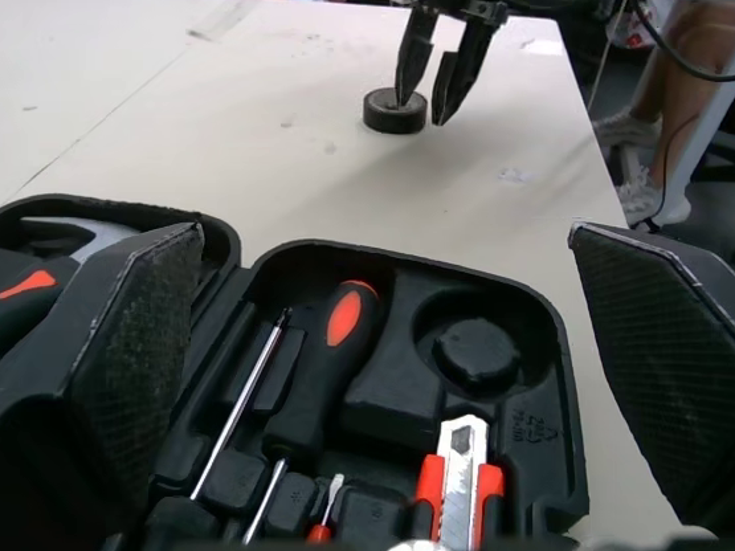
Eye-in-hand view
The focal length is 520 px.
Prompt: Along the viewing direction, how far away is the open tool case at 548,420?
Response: 19.7 centimeters

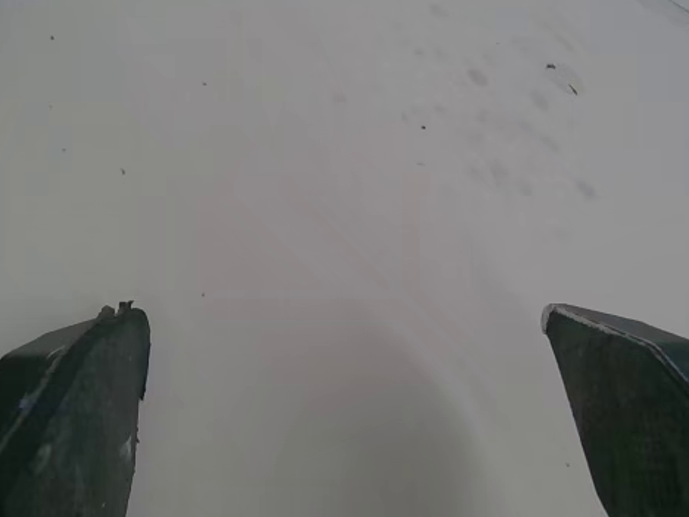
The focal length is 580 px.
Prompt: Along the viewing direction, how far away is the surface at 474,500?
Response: 10.9 centimeters

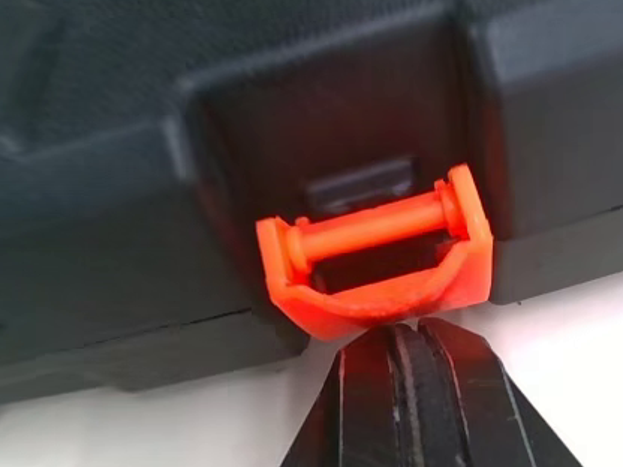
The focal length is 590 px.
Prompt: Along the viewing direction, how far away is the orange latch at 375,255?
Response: 7.6 centimeters

